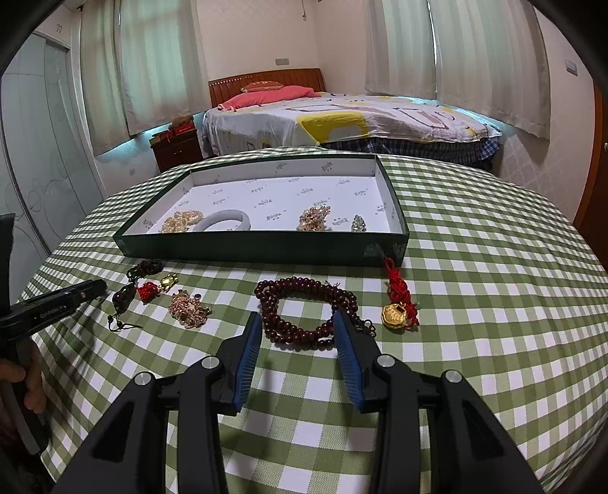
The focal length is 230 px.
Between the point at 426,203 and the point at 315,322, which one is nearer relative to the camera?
the point at 315,322

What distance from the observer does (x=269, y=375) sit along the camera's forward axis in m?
0.131

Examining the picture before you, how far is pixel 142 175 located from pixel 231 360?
2743 millimetres

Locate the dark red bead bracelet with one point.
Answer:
[304,308]

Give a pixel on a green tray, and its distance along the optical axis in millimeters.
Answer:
(262, 247), 195 millimeters

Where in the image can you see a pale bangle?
(224,222)

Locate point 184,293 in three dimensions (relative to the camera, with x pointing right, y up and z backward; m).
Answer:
(-0.099, -0.029, -0.189)

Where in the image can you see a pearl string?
[181, 222]

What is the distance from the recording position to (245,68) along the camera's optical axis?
1.876 meters

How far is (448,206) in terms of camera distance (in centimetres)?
25.5

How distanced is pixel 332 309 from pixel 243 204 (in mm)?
203

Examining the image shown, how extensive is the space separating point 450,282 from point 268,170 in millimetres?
309

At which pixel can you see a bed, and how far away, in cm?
(342, 118), 55.1 cm

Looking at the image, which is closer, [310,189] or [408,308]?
[408,308]

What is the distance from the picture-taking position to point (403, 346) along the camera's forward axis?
0.438 ft

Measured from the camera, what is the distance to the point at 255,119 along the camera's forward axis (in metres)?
0.746

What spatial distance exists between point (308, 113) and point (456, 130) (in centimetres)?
76.6

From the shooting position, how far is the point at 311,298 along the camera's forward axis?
0.572 feet

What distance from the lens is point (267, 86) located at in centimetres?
179.2

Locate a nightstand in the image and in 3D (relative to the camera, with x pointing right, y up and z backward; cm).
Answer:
(177,150), at (-110.8, 102.7, -179.4)

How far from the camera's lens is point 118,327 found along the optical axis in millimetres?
165

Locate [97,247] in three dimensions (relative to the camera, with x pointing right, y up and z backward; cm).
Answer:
(-33.9, 2.2, -28.9)

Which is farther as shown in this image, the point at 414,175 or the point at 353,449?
the point at 414,175
